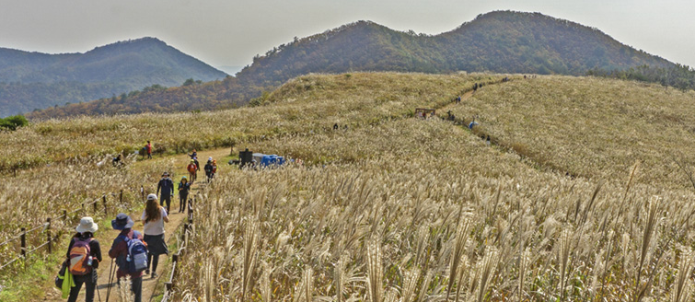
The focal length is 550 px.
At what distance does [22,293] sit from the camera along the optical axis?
11.3m

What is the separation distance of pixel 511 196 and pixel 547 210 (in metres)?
1.32

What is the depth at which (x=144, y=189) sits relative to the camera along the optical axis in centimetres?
2223

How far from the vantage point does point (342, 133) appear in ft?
158

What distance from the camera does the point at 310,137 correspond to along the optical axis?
148 feet

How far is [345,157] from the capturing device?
122 feet

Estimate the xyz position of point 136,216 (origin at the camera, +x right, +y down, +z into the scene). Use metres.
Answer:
(-7.27, 2.35, 19.95)

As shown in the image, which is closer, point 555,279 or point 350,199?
point 555,279

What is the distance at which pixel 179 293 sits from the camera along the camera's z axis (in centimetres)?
608

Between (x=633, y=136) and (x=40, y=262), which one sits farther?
(x=633, y=136)

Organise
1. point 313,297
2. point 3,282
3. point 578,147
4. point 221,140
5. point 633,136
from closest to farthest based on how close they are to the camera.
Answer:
1. point 313,297
2. point 3,282
3. point 221,140
4. point 578,147
5. point 633,136

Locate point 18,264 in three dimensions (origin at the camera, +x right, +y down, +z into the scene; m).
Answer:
(-6.86, 2.43, 12.22)

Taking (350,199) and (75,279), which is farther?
(75,279)

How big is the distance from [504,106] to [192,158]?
5635cm

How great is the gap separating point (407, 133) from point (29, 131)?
2901 centimetres

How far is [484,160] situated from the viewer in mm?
38932

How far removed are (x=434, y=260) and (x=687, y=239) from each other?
348cm

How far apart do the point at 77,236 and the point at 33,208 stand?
7.28 m

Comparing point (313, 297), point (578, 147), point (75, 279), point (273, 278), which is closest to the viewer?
point (313, 297)

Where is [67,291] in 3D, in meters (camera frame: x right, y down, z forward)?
(-4.53, 2.32, 9.37)

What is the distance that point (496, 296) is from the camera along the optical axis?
496cm

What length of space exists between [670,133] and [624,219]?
7357 cm

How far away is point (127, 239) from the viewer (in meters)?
8.93
